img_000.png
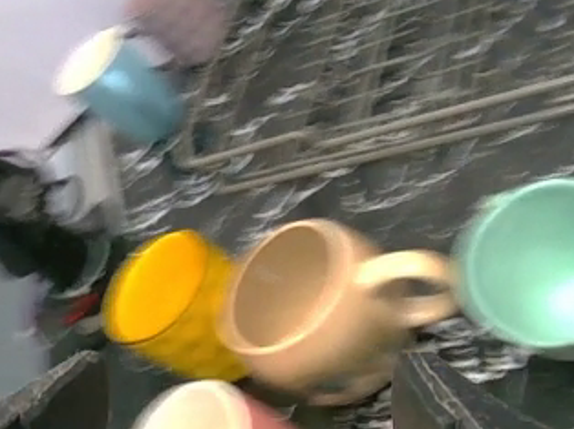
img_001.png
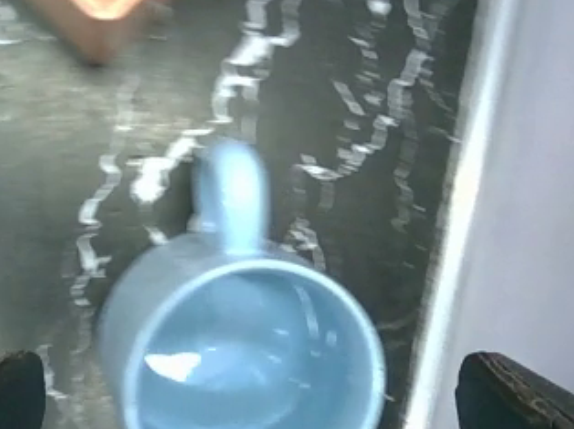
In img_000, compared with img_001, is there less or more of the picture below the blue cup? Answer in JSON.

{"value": "more"}

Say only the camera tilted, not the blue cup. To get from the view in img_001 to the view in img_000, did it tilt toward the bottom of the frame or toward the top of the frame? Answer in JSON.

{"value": "toward the bottom of the frame"}

